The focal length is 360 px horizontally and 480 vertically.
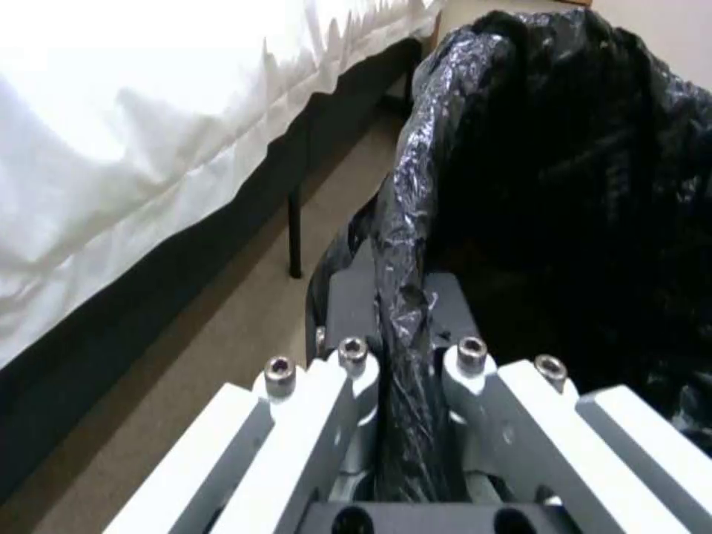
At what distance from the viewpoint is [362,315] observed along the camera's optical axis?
0.102 meters

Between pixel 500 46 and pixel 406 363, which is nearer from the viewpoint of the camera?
pixel 406 363

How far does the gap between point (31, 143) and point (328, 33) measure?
38.3 cm

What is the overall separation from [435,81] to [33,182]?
237 millimetres

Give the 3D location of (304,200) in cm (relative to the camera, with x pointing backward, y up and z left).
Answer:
(-102.5, 14.0, 14.0)

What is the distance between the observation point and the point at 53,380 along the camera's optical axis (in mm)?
296

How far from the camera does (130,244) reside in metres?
0.293

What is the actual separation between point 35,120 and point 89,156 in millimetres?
32

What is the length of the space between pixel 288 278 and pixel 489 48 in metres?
0.717

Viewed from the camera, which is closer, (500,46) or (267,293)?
(500,46)

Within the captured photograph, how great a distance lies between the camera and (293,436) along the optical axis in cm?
7.0

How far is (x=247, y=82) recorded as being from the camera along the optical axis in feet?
1.163

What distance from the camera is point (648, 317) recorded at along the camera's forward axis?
19.4 cm

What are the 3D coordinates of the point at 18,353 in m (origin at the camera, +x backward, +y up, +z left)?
(-0.242, -0.044, 0.226)

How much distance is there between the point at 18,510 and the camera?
0.466m

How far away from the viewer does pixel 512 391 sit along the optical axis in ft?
0.244

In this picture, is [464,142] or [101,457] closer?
[464,142]
